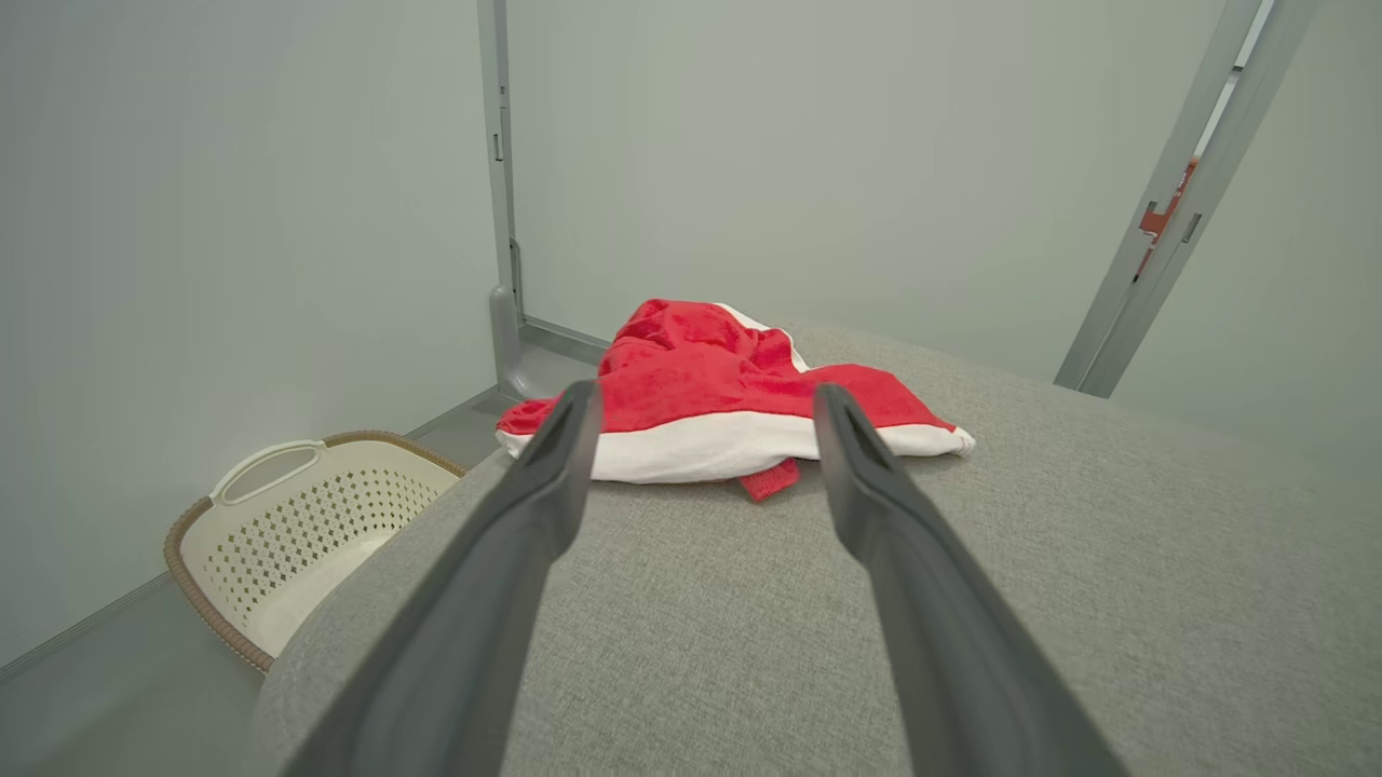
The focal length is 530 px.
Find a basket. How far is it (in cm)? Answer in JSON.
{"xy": [292, 528], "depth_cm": 60.0}
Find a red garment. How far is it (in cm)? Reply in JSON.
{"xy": [725, 398], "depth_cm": 30.3}
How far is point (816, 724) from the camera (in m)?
0.206
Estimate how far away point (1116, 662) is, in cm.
22.8
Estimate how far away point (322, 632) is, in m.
0.232
